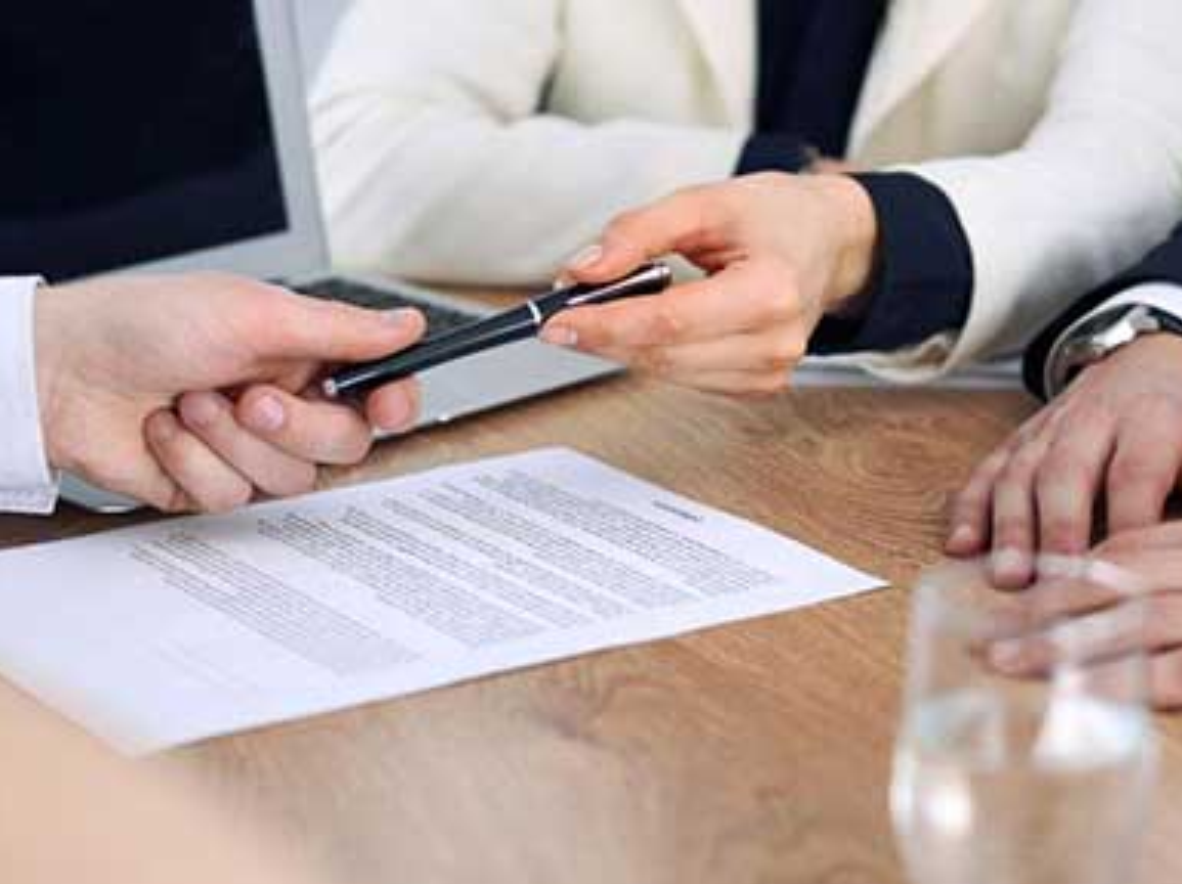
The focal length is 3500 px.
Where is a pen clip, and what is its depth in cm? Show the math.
Position in the image: (624, 286)
Opposite edges: (566, 302), (670, 274)
Span in the image = sqrt((670 - 566)**2 + (302 - 274)**2) = 108 px
Actual span ~ 4.0 cm
Distance from the camera = focal length * actual span / span in the image = 3500 * 4.0 / 108 = 129.6 cm
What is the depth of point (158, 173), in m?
1.50
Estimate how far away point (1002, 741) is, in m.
0.93
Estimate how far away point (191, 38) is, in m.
1.51
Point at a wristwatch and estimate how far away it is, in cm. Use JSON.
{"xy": [1112, 339], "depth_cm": 138.4}
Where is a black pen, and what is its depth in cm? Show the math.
Position in the image: (495, 329)
Opposite edges: (323, 391), (670, 268)
Span in the image = sqrt((670 - 323)**2 + (391 - 268)**2) = 368 px
Actual span ~ 13.4 cm
Distance from the camera = focal length * actual span / span in the image = 3500 * 13.4 / 368 = 127.4 cm
